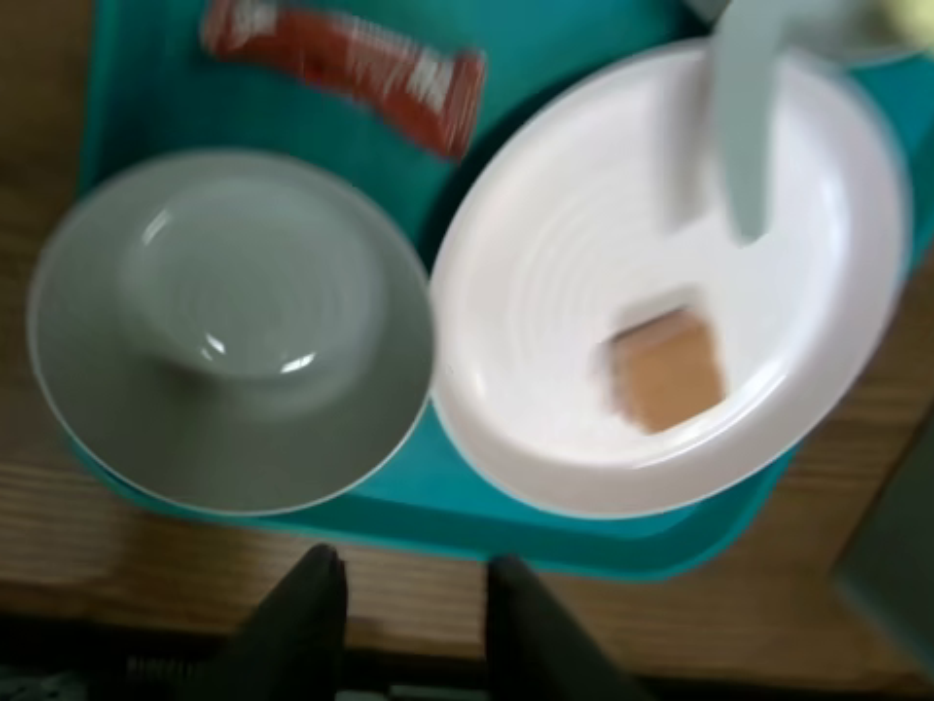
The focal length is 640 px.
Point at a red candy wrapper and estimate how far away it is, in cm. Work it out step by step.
Location: (417, 84)
Edge pixels: (203, 30), (476, 108)
Span in the image = sqrt((476 - 203)^2 + (108 - 30)^2) = 284 px
Actual span ≈ 8.5 cm
Depth = focal length * actual span / span in the image = 640 * 8.5 / 284 = 19.2 cm
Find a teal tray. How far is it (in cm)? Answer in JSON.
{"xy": [174, 100], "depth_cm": 20.2}
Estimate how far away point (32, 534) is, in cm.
26.8
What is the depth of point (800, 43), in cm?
20.8
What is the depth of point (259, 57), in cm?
18.9
